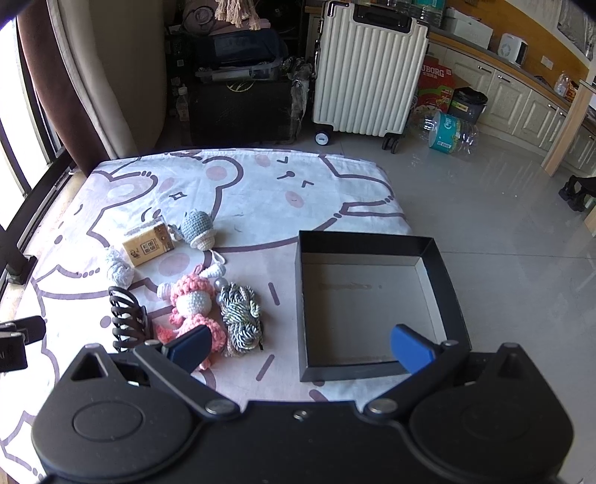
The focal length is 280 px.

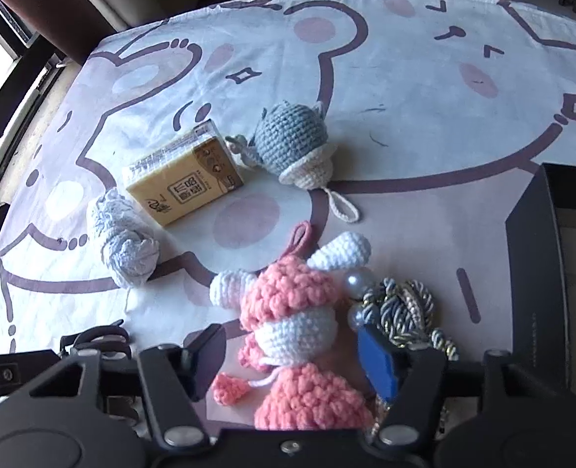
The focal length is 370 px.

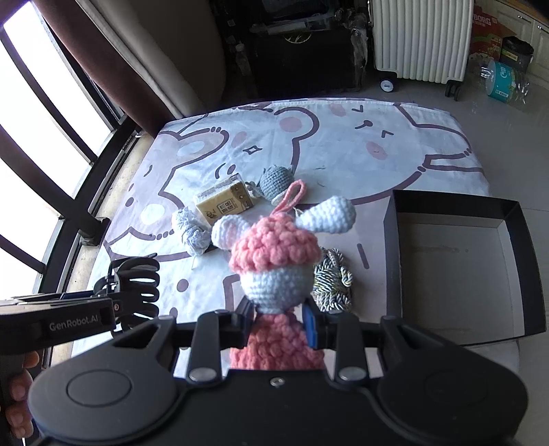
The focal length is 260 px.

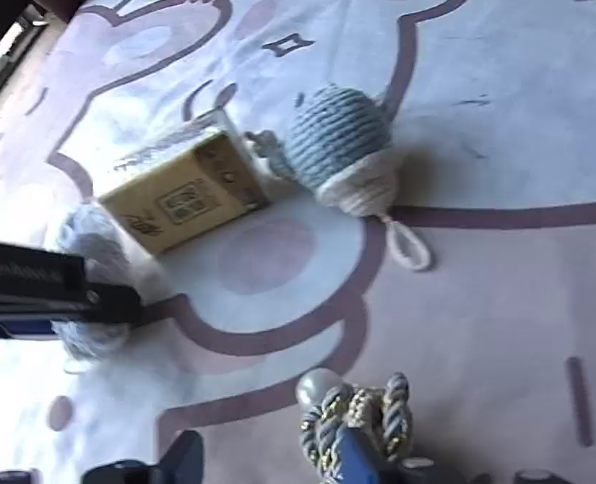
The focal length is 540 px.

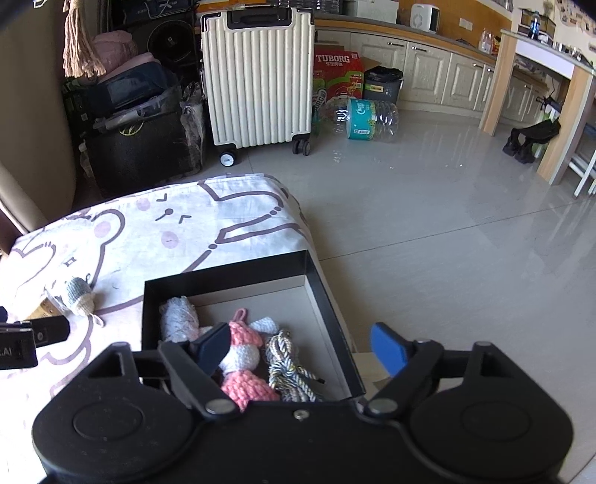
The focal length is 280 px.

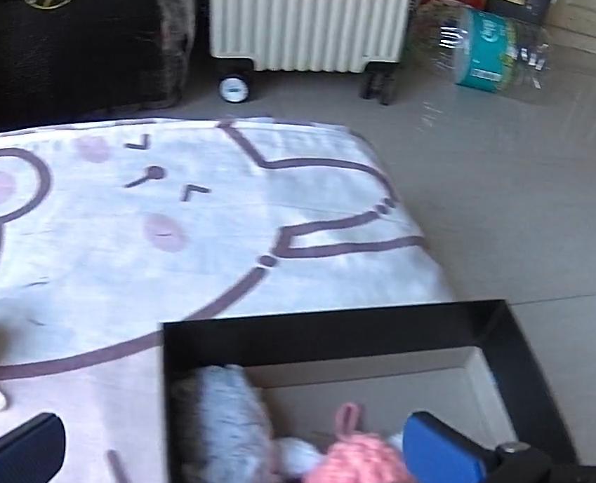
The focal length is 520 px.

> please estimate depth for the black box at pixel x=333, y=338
28.5 cm
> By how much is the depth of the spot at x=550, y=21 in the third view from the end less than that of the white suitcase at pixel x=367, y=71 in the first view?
45.6 cm
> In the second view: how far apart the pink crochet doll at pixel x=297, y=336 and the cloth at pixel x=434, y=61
27.6 cm
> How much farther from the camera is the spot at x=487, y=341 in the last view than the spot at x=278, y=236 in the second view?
5.8 cm
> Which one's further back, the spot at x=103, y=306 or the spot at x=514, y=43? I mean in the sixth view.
The spot at x=514, y=43
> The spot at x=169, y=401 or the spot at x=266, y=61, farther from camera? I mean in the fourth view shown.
The spot at x=266, y=61
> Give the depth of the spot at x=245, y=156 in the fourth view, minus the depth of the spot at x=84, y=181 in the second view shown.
-7.1 cm
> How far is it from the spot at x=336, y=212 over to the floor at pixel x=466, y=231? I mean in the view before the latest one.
40.1 cm
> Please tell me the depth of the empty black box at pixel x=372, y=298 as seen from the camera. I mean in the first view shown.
38.2 cm
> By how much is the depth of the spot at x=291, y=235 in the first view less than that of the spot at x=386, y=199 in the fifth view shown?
36.2 cm
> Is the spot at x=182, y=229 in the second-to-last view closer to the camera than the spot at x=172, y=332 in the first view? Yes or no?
No
